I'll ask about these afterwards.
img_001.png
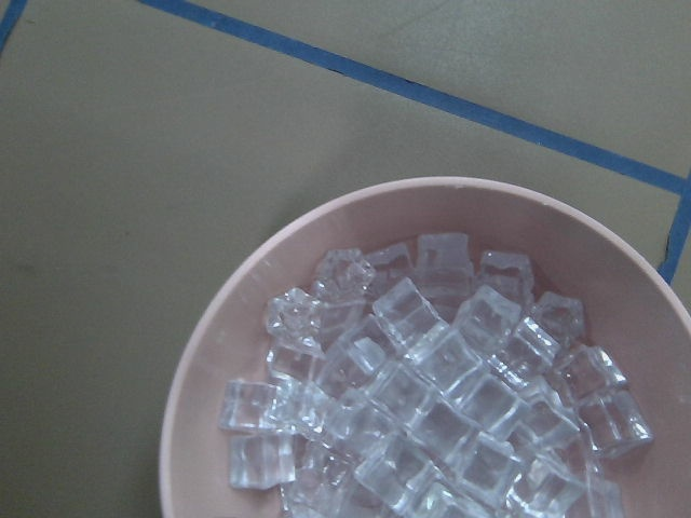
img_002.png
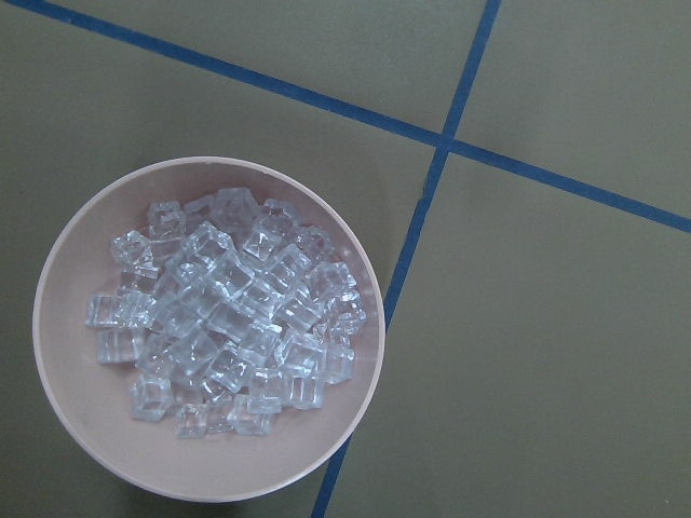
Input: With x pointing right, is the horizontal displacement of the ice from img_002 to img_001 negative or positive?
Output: positive
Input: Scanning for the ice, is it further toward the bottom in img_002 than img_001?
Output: no
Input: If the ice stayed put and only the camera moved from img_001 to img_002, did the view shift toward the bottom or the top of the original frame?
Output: the bottom
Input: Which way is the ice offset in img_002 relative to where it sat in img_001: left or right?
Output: left
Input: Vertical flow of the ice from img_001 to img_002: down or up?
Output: up
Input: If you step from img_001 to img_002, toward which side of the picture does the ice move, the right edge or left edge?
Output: left edge
